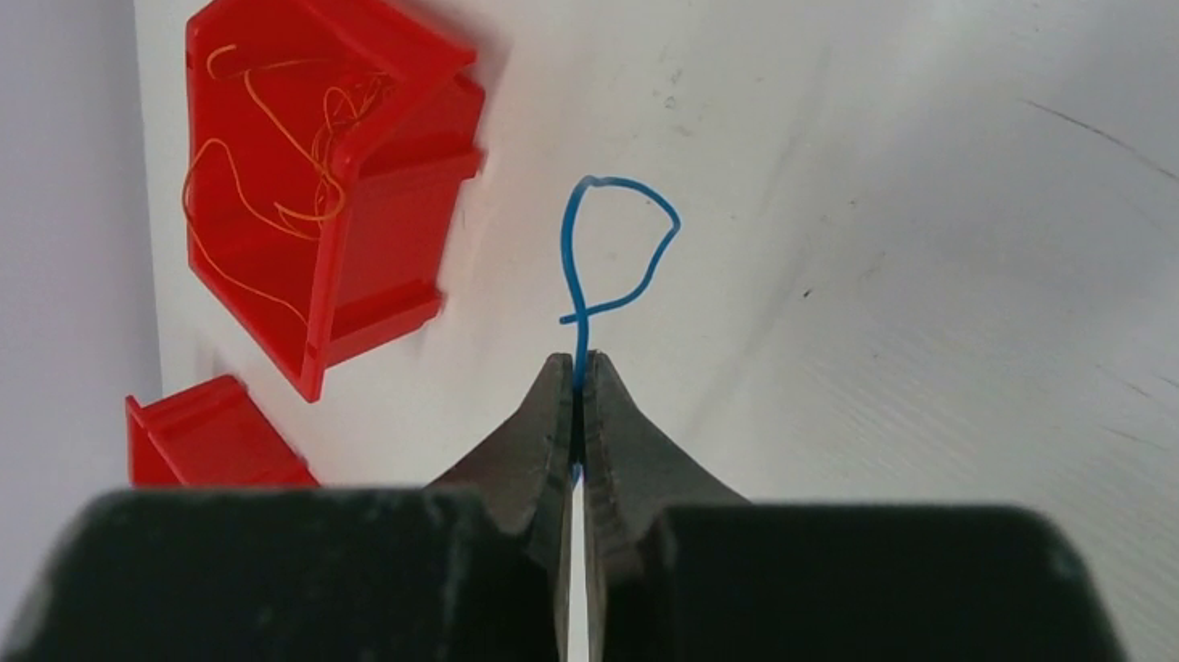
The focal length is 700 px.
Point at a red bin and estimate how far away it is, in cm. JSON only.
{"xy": [336, 98], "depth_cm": 35.6}
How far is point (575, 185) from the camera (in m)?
0.298
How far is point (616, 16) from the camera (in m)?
0.263
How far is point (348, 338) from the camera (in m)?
0.328
